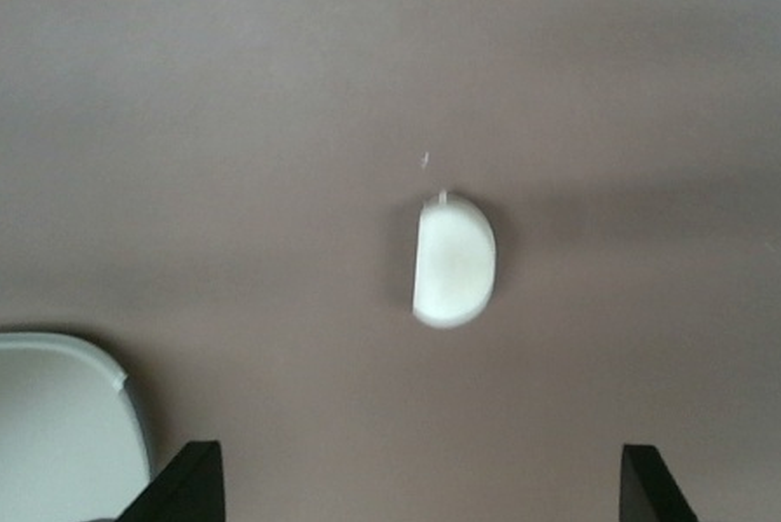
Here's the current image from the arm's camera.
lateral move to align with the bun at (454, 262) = 0.5 cm to the right
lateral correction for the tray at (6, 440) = left
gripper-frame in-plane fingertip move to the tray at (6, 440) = 23.7 cm to the left, 6.9 cm down
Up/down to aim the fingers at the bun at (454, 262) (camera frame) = up
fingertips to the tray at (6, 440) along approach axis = 19.2 cm
